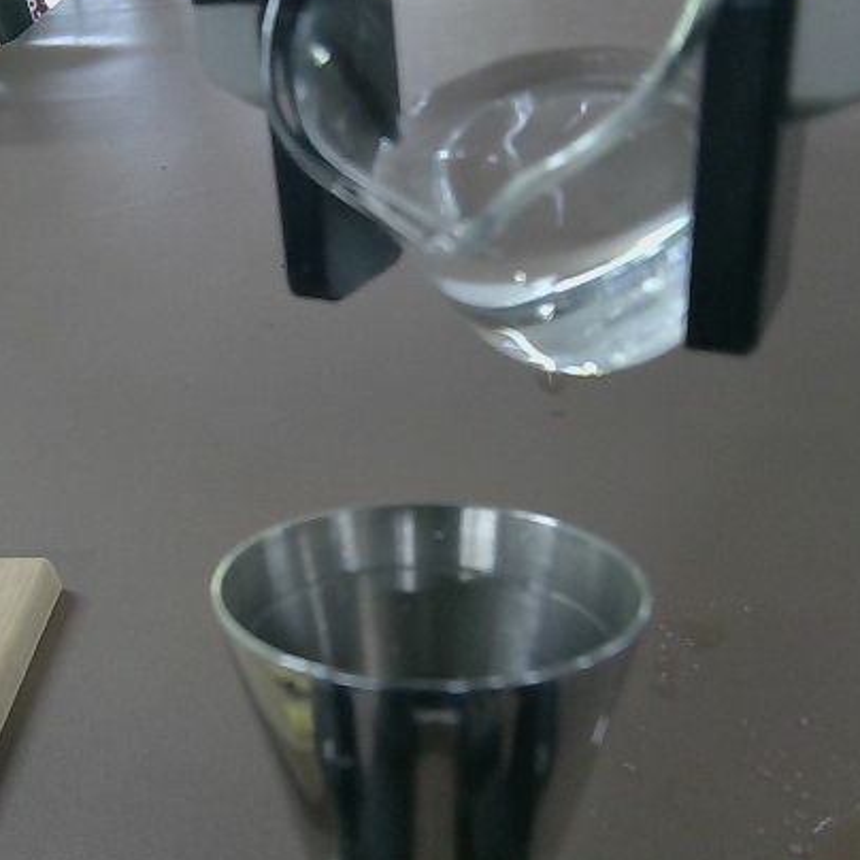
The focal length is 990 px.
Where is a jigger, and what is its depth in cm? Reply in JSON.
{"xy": [431, 652], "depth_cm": 13.3}
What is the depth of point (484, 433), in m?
0.408
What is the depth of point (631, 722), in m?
0.296
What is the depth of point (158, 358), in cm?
48.3
